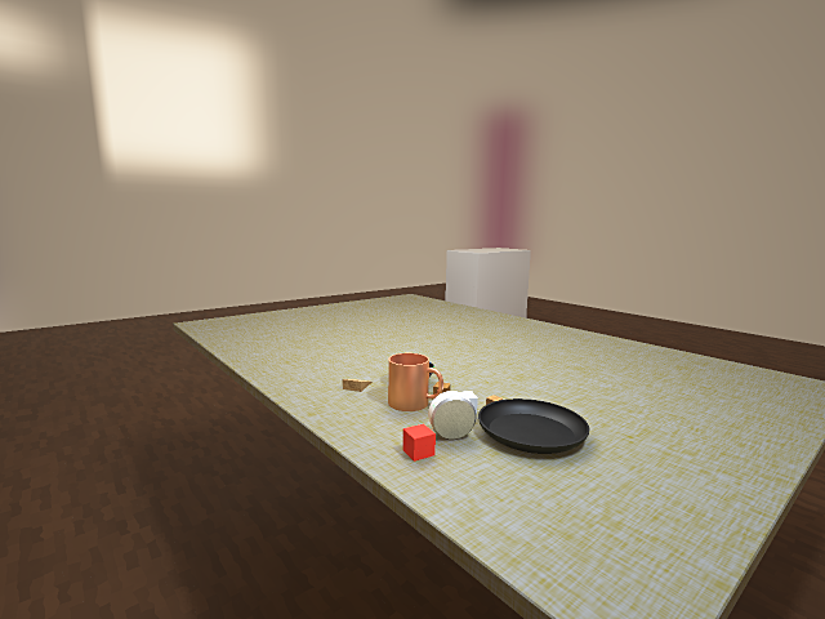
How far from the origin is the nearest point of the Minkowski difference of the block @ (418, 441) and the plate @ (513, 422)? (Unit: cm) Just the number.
10.5
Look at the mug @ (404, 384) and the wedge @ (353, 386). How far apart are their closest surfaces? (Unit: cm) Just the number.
8.3
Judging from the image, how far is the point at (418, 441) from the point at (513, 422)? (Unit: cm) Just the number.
24.0
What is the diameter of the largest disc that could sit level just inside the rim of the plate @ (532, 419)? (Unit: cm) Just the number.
19.6
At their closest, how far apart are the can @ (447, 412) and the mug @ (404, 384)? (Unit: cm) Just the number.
10.0
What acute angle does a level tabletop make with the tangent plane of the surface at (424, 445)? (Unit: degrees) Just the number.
90
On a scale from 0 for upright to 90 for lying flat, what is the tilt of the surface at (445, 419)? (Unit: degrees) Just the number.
0
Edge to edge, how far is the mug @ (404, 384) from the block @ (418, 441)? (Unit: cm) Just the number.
14.3
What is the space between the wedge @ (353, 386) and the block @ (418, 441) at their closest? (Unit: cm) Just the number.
28.3
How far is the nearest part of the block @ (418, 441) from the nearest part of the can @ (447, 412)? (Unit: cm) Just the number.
1.9
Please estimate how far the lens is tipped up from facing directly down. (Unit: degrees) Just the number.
79
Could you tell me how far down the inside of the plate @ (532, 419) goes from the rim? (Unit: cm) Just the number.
2.4
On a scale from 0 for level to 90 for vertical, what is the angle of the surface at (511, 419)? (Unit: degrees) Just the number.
2
